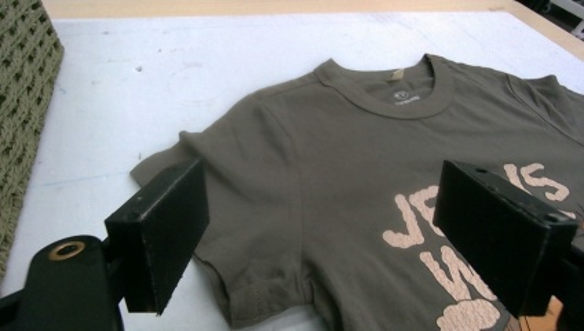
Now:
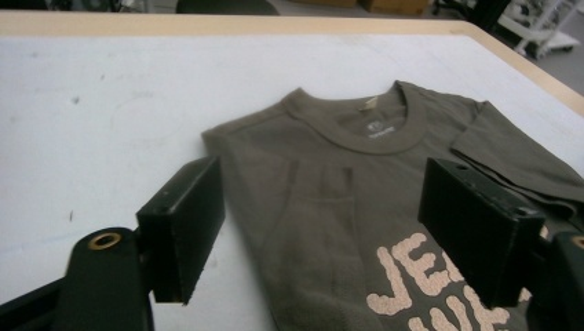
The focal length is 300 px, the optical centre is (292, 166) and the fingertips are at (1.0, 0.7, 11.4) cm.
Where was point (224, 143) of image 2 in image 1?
[262, 105]
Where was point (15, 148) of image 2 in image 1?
[96, 105]
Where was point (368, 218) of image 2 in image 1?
[389, 170]
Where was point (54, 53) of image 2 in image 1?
[120, 31]
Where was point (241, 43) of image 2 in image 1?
[278, 21]
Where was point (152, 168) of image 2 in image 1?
[201, 123]
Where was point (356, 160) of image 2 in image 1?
[380, 123]
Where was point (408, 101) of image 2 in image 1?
[436, 73]
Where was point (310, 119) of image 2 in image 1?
[340, 87]
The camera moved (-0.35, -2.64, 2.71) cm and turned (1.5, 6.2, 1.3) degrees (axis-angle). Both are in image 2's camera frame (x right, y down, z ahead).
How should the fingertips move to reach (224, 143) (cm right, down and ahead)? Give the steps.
Match in image 1: (262, 105)
Lens distortion: small
Corrected for the turn = (262, 105) rotated by (-1.5, -6.2, -1.3) degrees = (228, 113)
Parallax in y = 113 - 143 = -30 px
Pixels from centre = 113 - 166 = -53 px
Depth = (focal length * move down - pixels from centre * move ahead) / parallax = (300 * (-2.64) - (-53) * 2.71) / (-30) = (-792 - (-143.63)) / (-30) = -648.37 / (-30) = 21.6 cm
Right of the camera = (x - centre x) * depth / focal length = (224 - 292) * 21.6 / 300 = -4.9 cm
Down from the camera = (y - centre y) * depth / focal length = (143 - 166) * 21.6 / 300 = -1.7 cm
From the fingertips = (right, down, depth) - fingertips = (-4.9, -1.7, 21.6) - (1.0, 0.7, 11.4) = (-5.9, -2.4, 10.2) cm
If I closed now, would that point be between the fingertips? no
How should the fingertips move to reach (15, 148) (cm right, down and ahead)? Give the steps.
Match in image 1: (96, 105)
Lens distortion: small
Corrected for the turn = (96, 105) rotated by (-1.5, -6.2, -1.3) degrees = (46, 114)
Parallax in y = 114 - 148 = -34 px
Pixels from centre = 114 - 166 = -52 px
Depth = (focal length * move down - pixels from centre * move ahead) / parallax = (300 * (-2.64) - (-52) * 2.71) / (-34) = (-792 - (-140.92)) / (-34) = -651.08 / (-34) = 19.1 cm
Right of the camera: about -17.8 cm
Down from the camera: about -1.2 cm
From the fingertips = (right, down, depth) - fingertips = (-17.8, -1.2, 19.1) - (1.0, 0.7, 11.4) = (-18.8, -1.9, 7.7) cm
If I closed now, would that point be between the fingertips? no
